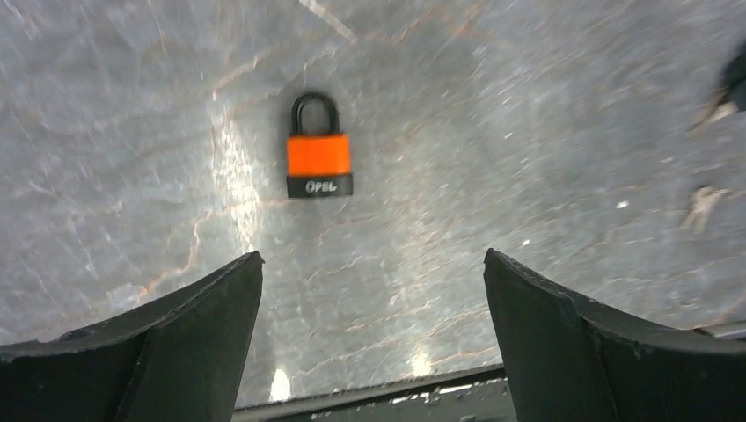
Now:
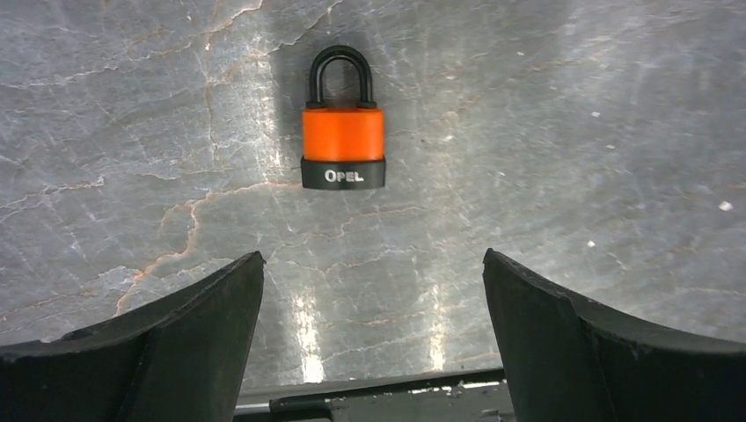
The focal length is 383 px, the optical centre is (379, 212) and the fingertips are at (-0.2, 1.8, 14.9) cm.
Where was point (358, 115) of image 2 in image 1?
[329, 140]
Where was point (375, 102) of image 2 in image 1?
[341, 132]
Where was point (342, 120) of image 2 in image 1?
[317, 143]
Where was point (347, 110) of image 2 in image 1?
[320, 137]
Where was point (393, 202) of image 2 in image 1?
[361, 213]
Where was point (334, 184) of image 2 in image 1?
[313, 193]
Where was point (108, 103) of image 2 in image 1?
[134, 142]
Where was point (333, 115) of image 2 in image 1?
[310, 141]
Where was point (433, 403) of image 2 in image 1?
[413, 412]
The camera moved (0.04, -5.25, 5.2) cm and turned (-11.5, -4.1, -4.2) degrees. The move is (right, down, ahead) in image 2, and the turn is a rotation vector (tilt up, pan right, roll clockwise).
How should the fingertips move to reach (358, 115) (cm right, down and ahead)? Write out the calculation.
Same point in image 1: (329, 140)
Lens distortion: small
Corrected for the turn = (329, 140) rotated by (11.5, 4.1, 4.2) degrees = (363, 54)
Shift in y = 54 - 115 = -61 px
Pixels from centre = 54 - 212 = -158 px
Depth = (focal length · move down - pixels from centre · move ahead) / shift = (383 · (-5.25) - (-158) · 5.2) / (-61) = (-2010.75 - (-821.6)) / (-61) = -1189.15 / (-61) = 19.5 cm
Right of the camera = (x - centre x) · depth / focal length = (358 - 379) · 19.5 / 383 = -1.1 cm
Down from the camera = (y - centre y) · depth / focal length = (115 - 212) · 19.5 / 383 = -4.9 cm
Offset = (right, down, depth) - fingertips = (-1.1, -4.9, 19.5) - (-0.2, 1.8, 14.9) = (-0.9, -6.7, 4.6) cm
Is that point where the fingertips would close? no
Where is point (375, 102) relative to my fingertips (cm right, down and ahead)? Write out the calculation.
Same point in image 1: (341, 132)
Lens distortion: small
Corrected for the turn = (341, 132) rotated by (11.5, 4.1, 4.2) degrees = (376, 46)
Shift in y = 46 - 102 = -56 px
Pixels from centre = 46 - 212 = -166 px
Depth = (focal length · move down - pixels from centre · move ahead) / shift = (383 · (-5.25) - (-166) · 5.2) / (-56) = (-2010.75 - (-863.2)) / (-56) = -1147.55 / (-56) = 20.5 cm
Right of the camera = (x - centre x) · depth / focal length = (375 - 379) · 20.5 / 383 = -0.2 cm
Down from the camera = (y - centre y) · depth / focal length = (102 - 212) · 20.5 / 383 = -5.9 cm
Offset = (right, down, depth) - fingertips = (-0.2, -5.9, 20.5) - (-0.2, 1.8, 14.9) = (0.0, -7.7, 5.6) cm
Is that point where the fingertips would close? no
